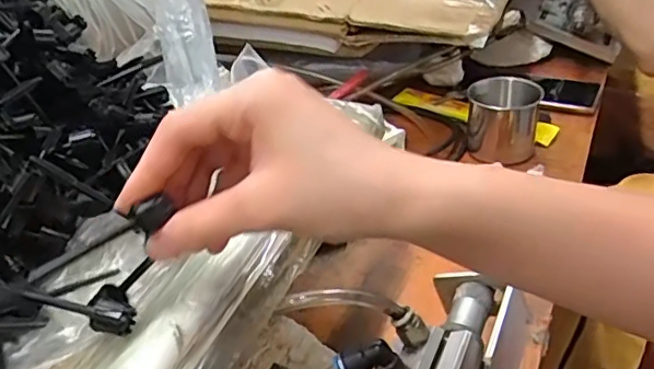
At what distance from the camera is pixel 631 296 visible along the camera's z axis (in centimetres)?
27.6

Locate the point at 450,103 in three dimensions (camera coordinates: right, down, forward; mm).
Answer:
(148, -98, 744)

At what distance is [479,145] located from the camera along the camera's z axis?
665mm

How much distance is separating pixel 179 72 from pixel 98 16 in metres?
0.263

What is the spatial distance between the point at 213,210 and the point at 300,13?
0.499 meters

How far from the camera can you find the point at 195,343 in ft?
0.880

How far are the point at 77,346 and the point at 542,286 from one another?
0.218m

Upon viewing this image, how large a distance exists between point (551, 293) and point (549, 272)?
0.068ft

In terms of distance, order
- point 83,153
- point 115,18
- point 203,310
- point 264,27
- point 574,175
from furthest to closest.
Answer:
point 264,27, point 574,175, point 115,18, point 83,153, point 203,310

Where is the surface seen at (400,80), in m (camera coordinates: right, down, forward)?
(0.096, -0.135, 0.799)

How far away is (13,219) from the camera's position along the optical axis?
0.316 m

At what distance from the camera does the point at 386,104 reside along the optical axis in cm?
75.6

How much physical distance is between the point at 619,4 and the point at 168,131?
563 mm

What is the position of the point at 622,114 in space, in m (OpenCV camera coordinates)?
(0.541, -0.128, 1.134)

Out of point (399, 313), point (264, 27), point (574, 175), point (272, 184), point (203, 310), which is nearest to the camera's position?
point (272, 184)

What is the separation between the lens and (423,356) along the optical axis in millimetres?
318

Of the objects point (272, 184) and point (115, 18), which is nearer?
point (272, 184)

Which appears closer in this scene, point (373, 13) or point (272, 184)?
point (272, 184)

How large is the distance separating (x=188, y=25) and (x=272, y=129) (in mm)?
167

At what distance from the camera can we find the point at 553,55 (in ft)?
2.761

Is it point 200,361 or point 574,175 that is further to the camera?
point 574,175

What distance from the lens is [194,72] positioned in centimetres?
38.0

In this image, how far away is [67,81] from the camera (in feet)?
1.342
